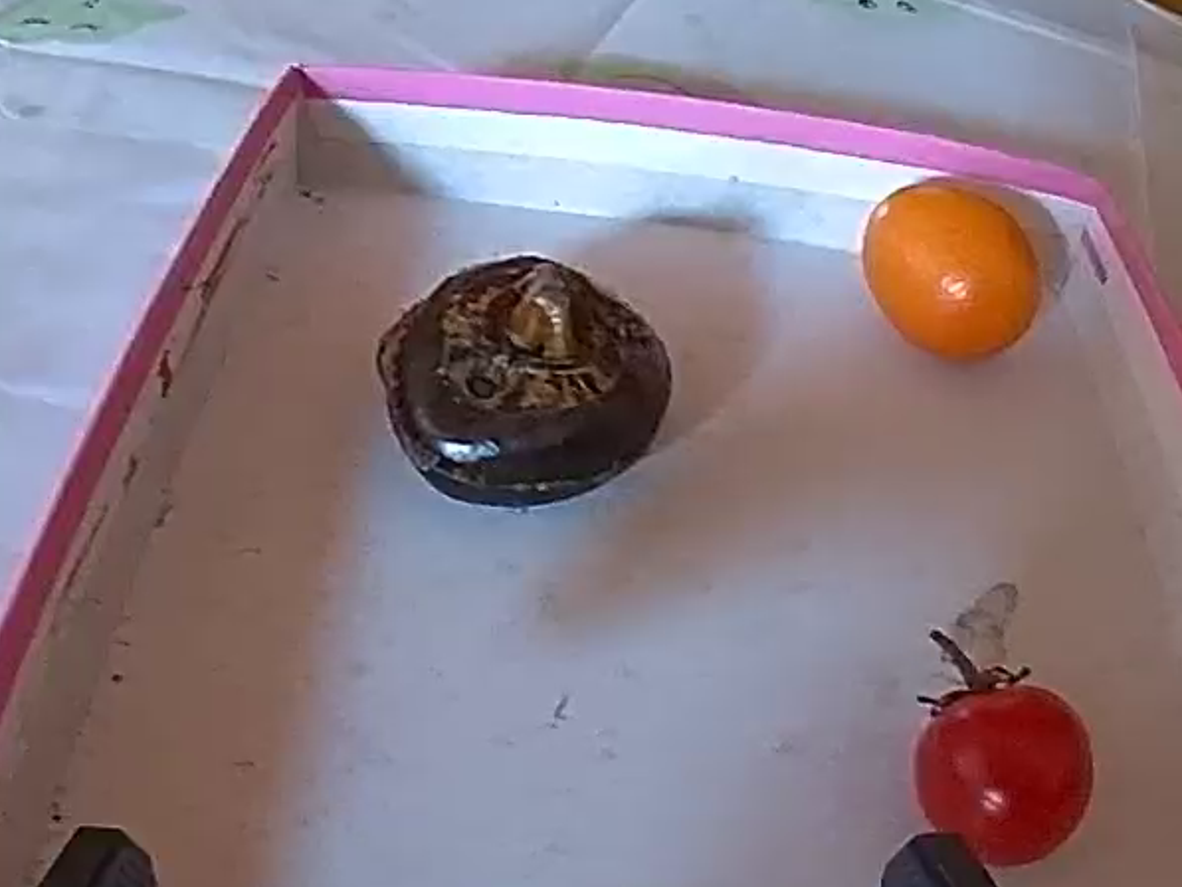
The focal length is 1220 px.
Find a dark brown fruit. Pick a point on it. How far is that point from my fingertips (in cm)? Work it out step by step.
Where the fingertips would meet: at (509, 833), depth ≈ 13.1 cm
Dark brown fruit: at (525, 381), depth ≈ 19.1 cm
Ahead = object depth - fingertip depth = 19.1 - 13.1 = 6.0 cm
Right of the fingertips ≈ 0.2 cm
Down from the fingertips ≈ -5.6 cm
Straight-line distance = √(ahead² + right² + down²) = √(6.0² + 0.2² + (-5.6)²) = 8.2 cm
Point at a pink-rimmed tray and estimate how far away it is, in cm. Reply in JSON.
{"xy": [50, 565], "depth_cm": 15.9}
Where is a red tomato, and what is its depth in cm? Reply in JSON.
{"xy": [1004, 773], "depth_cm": 15.1}
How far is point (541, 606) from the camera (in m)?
0.19
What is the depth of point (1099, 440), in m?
0.23
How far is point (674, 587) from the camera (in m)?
0.20
